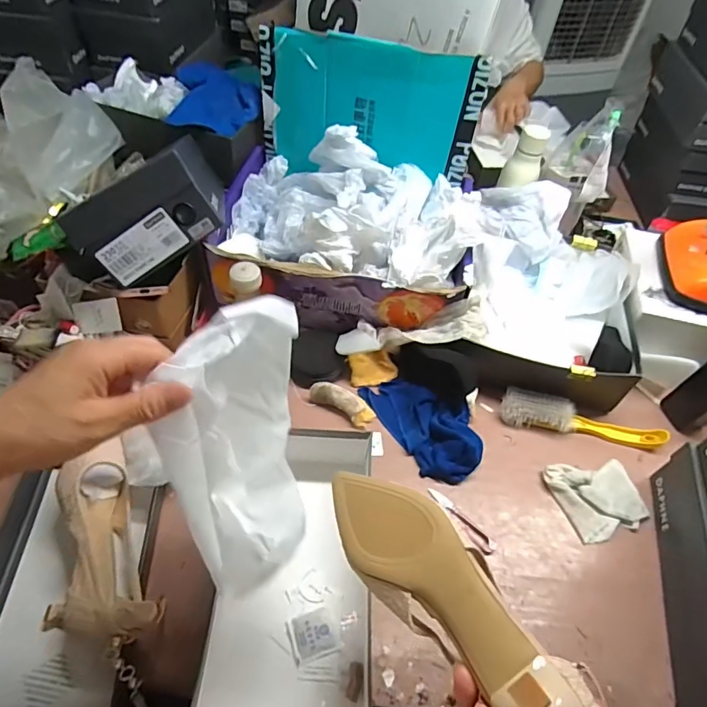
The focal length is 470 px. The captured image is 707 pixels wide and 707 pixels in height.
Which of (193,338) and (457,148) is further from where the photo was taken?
(457,148)

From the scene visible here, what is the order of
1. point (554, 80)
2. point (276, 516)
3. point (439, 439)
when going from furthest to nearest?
point (554, 80) > point (439, 439) > point (276, 516)

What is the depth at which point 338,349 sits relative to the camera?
0.704 meters

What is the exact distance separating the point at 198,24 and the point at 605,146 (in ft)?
2.877

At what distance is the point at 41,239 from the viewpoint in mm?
694

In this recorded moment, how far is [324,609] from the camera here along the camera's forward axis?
523 millimetres

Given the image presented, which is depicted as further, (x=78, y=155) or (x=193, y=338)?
(x=78, y=155)

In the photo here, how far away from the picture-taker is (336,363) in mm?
715

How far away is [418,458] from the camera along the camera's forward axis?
0.647 m

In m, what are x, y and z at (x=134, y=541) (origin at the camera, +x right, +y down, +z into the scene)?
(-0.252, 0.217, 0.541)

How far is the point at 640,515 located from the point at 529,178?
0.572 m

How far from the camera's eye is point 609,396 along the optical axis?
26.62 inches

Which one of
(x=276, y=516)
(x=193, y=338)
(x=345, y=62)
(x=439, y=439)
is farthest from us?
(x=345, y=62)

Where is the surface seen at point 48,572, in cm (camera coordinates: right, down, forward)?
(-35.6, 25.5, 54.9)

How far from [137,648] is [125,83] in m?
0.913

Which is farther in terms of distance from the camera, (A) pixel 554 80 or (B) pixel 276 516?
(A) pixel 554 80

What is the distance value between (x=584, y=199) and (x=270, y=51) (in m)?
0.591

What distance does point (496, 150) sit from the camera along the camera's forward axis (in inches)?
47.29

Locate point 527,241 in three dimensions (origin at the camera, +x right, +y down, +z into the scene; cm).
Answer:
(30.2, -19.3, 81.5)

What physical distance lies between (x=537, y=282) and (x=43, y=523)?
2.670ft

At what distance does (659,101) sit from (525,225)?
516 millimetres

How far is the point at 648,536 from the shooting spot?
60.5cm

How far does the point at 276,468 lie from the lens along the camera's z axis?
442 mm
